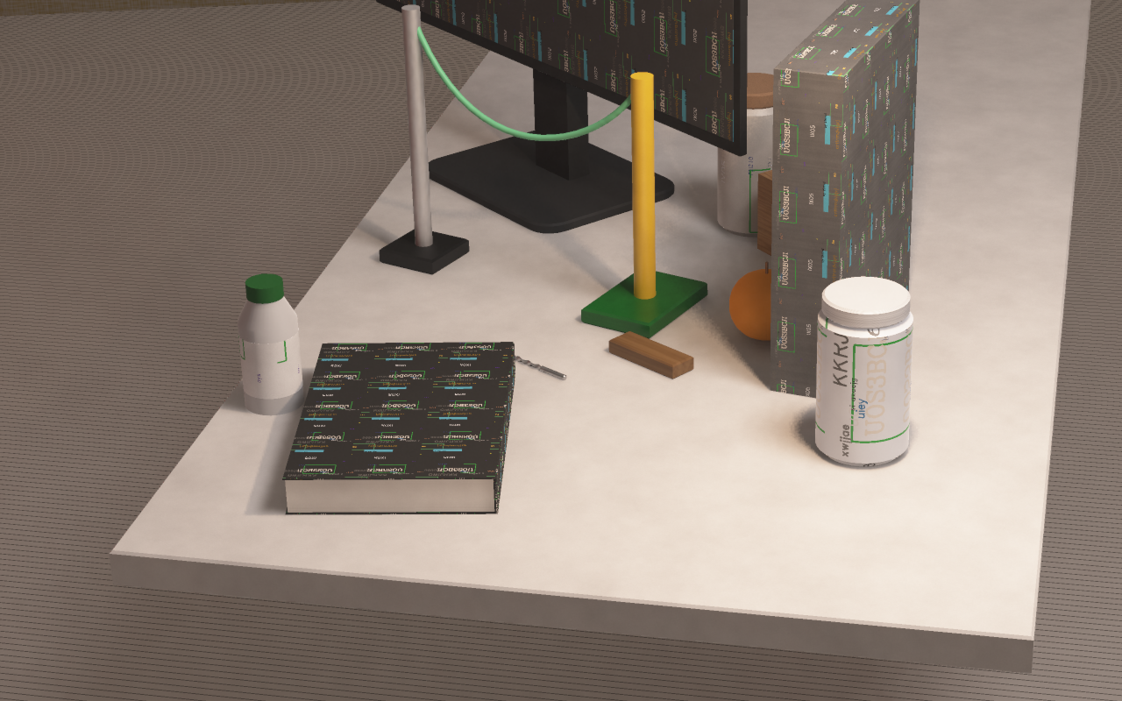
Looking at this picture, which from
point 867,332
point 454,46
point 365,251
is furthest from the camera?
point 454,46

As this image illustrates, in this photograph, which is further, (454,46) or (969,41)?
(454,46)

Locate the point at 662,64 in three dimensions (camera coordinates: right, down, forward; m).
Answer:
(0.091, -0.258, 2.198)

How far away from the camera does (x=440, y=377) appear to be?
1961mm

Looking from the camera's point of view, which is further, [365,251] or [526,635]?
[526,635]

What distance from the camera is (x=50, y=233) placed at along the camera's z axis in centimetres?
391.1

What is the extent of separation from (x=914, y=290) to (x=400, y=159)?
2104 mm

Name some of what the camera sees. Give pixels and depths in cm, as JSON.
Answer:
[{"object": "jar", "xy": [863, 371], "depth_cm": 182.9}, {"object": "block", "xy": [651, 355], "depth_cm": 202.7}]

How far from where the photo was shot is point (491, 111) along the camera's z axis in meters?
2.603

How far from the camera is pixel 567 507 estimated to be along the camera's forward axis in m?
1.826

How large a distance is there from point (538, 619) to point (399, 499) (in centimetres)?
16.0

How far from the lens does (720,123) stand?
84.78 inches

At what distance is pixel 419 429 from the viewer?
1879mm

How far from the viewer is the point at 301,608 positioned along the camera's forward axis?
2862mm

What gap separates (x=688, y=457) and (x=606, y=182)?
1.819 ft

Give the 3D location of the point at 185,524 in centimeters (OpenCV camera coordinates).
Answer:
(-28.0, 13.0, 181.9)

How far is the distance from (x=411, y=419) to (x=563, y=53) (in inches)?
21.83

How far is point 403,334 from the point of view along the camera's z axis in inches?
82.99
